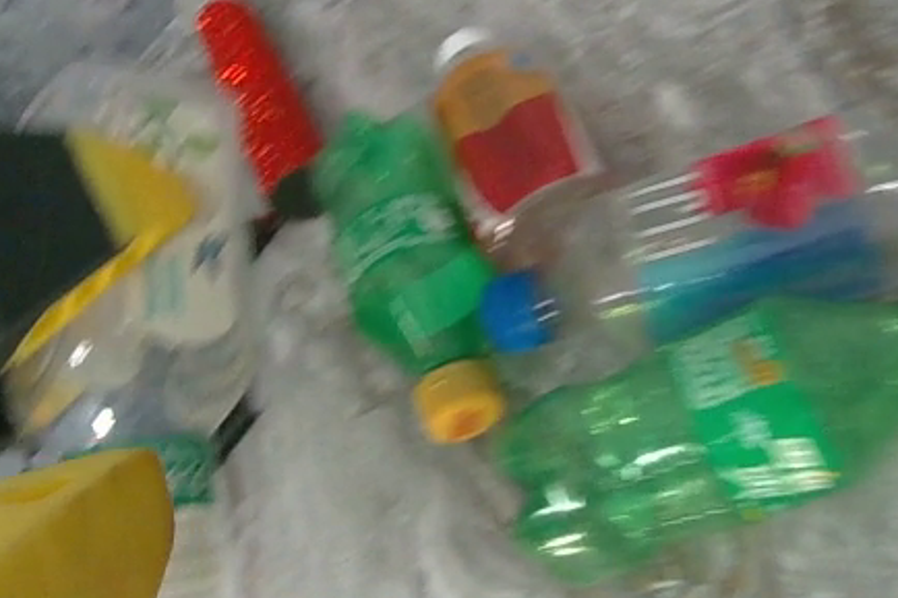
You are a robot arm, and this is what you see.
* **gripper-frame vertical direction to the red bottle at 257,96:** Down.
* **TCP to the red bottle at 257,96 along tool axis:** 36.6 cm.
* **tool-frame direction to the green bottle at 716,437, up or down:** Down.
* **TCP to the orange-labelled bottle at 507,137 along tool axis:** 23.2 cm.
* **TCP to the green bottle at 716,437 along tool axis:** 10.7 cm.
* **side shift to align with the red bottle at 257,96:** Left by 15.6 cm.
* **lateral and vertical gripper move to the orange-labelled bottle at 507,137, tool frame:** Left by 1.0 cm / down by 5.2 cm.
